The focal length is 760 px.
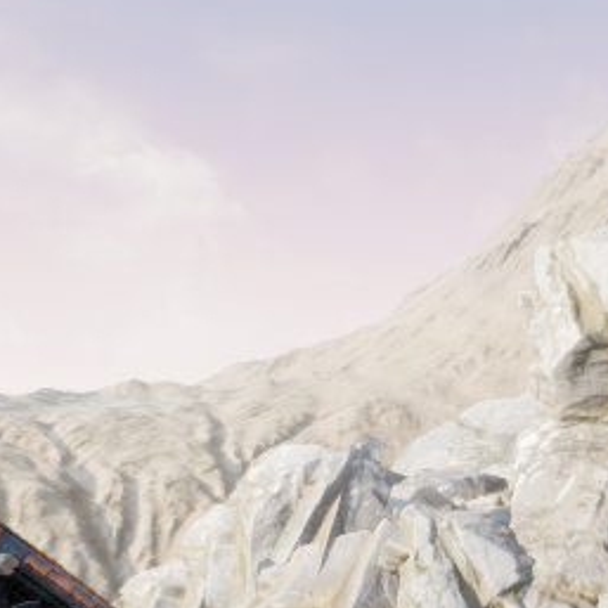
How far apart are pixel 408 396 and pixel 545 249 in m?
23.6

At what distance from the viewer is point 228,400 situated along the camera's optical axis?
65.9m

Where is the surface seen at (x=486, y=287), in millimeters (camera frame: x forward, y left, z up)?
(75597, -18535, 1616)

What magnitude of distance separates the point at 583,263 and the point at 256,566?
63.0ft

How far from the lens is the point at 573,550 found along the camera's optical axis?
82.9 feet

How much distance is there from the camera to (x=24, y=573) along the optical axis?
184 inches

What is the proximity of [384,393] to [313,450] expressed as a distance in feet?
78.7

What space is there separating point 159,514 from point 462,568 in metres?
19.4

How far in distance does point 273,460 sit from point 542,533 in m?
14.2

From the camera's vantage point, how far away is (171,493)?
4240cm

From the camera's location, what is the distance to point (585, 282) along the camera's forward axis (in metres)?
32.1

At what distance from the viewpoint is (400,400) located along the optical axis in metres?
56.2

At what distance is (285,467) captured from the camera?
35437mm

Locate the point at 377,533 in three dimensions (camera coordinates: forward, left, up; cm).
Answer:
(2991, -297, -934)

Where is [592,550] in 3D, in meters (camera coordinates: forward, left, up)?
(25.06, -10.37, -8.88)

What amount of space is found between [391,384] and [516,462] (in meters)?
29.4

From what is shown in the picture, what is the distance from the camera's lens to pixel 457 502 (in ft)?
99.8

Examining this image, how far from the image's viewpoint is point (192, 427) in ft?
184
